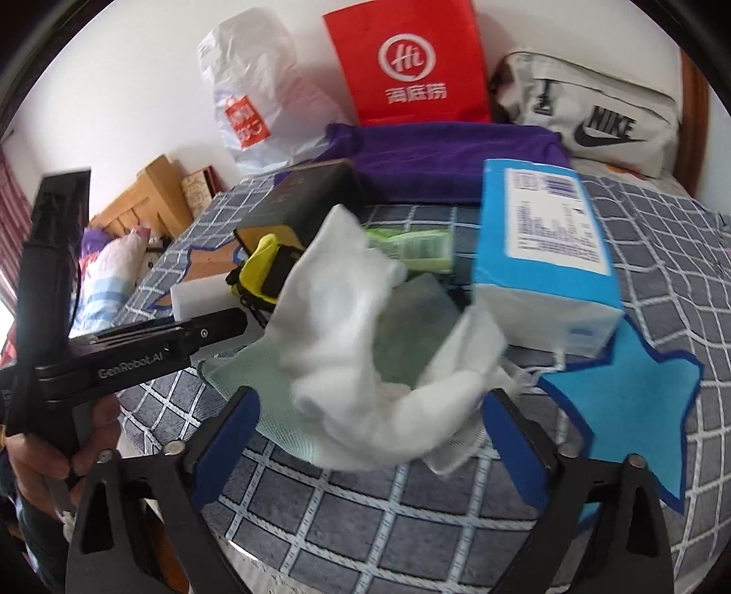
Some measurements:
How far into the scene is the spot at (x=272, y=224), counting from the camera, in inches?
Roughly 8.4 inches
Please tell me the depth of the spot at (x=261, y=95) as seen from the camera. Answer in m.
Roughly 0.326 meters
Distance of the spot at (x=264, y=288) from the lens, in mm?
Roughly 145 millimeters
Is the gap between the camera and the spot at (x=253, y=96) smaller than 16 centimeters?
No
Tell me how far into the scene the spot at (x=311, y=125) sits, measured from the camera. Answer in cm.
Roughly 39.8 centimeters
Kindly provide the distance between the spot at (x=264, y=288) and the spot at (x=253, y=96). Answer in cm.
Roughly 40.3 centimeters
